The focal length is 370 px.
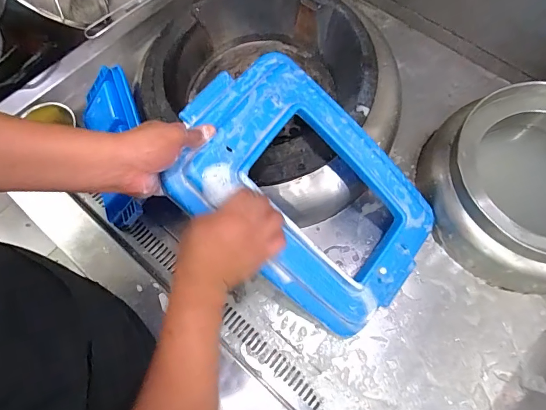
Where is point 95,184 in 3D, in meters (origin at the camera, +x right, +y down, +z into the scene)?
(-0.198, -0.022, 0.415)

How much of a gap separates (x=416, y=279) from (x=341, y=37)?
1.587 ft

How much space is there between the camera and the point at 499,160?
0.72 metres

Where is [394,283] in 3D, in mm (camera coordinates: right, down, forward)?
(209, 135, 639)

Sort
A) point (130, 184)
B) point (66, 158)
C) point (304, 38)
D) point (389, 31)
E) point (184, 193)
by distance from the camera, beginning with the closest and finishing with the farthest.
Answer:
point (66, 158) → point (130, 184) → point (184, 193) → point (304, 38) → point (389, 31)

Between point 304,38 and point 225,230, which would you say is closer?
point 225,230

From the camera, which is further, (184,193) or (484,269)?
(484,269)

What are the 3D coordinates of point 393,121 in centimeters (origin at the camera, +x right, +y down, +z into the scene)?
(22.7, -15.7, 70.2)

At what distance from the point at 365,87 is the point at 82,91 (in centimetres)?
65.3

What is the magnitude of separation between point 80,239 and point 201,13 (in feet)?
1.69

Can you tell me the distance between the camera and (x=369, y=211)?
73.3 cm

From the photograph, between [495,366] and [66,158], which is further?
[495,366]

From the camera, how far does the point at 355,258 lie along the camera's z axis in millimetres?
708

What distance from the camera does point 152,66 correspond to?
74.5cm

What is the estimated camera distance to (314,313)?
1.950 ft

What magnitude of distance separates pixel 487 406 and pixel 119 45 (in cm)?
105.7

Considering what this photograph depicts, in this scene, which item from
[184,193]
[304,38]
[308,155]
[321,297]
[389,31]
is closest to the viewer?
[184,193]

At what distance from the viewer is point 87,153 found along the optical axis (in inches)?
15.52

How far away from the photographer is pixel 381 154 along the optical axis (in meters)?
0.63

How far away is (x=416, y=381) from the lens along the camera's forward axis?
62.2 centimetres

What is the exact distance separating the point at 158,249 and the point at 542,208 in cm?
72.1

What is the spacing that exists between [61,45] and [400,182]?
2.453 feet

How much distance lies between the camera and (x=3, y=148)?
1.157 feet
